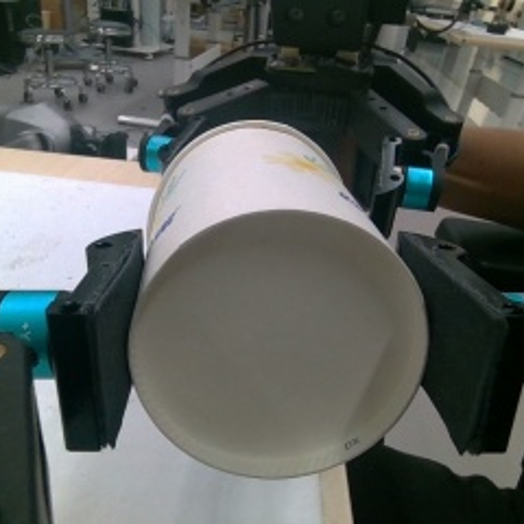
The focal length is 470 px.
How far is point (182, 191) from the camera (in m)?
0.105
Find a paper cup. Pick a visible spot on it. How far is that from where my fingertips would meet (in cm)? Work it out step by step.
Where the fingertips would meet: at (270, 287), depth ≈ 11.2 cm
Paper cup: at (280, 322), depth ≈ 8.3 cm
Forward = object depth − fingertip depth = 8.3 − 11.2 = -2.9 cm
Right of the fingertips ≈ -0.1 cm
Down from the fingertips ≈ 0.4 cm
Distance = √(forward² + right² + down²) = √((-2.9)² + (-0.1)² + 0.4²) = 2.9 cm
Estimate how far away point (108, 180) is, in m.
0.513
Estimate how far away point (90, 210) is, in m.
0.432
